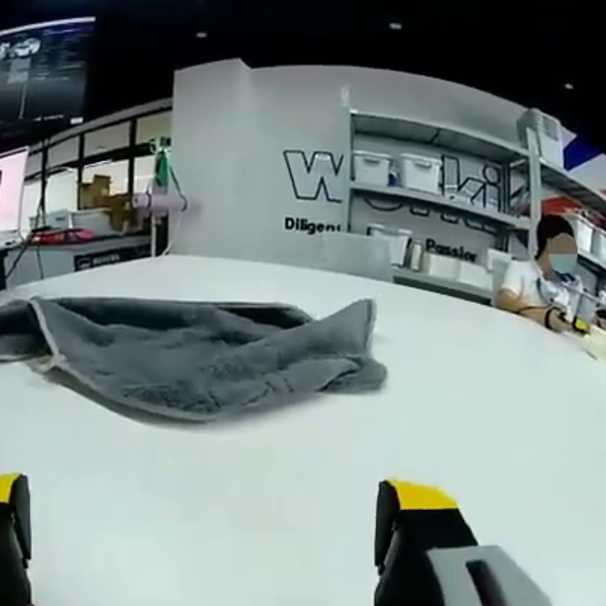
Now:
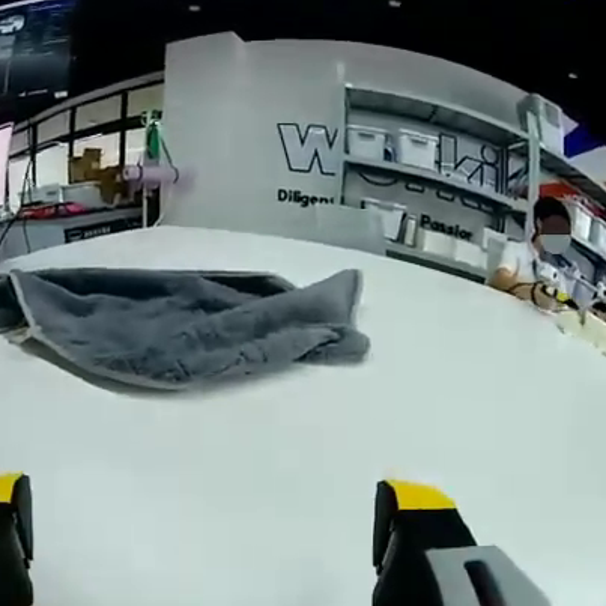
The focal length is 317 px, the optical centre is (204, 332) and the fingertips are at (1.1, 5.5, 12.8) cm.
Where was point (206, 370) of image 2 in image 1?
[236, 401]
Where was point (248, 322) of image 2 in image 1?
[271, 354]
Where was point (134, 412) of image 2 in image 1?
[158, 442]
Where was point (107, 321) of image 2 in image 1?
[130, 351]
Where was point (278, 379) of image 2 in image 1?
[301, 409]
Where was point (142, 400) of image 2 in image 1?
[168, 430]
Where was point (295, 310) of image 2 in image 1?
[315, 342]
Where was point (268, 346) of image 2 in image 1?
[292, 377]
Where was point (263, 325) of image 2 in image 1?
[285, 357]
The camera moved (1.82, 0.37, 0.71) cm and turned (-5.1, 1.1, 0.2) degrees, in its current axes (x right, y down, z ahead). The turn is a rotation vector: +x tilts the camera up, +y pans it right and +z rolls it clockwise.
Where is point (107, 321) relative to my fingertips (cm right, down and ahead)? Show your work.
Same point in image 1: (130, 351)
Lens distortion: too large to triangulate
Estimated depth ≈ 33.9 cm
Right of the camera ≈ -10.8 cm
Down from the camera ≈ -1.3 cm
From the fingertips = (right, down, depth) − fingertips = (-10.8, -1.3, 33.9) − (1.1, 5.5, 12.8) = (-11.9, -6.8, 21.1) cm
Between the fingers? no
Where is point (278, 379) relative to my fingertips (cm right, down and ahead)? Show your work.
Same point in image 1: (301, 409)
Lens distortion: too large to triangulate
Estimated depth ≈ 28.3 cm
Right of the camera ≈ 6.8 cm
Down from the camera ≈ 4.3 cm
From the fingertips = (right, down, depth) − fingertips = (6.8, 4.3, 28.3) − (1.1, 5.5, 12.8) = (5.7, -1.2, 15.5) cm
Between the fingers? no
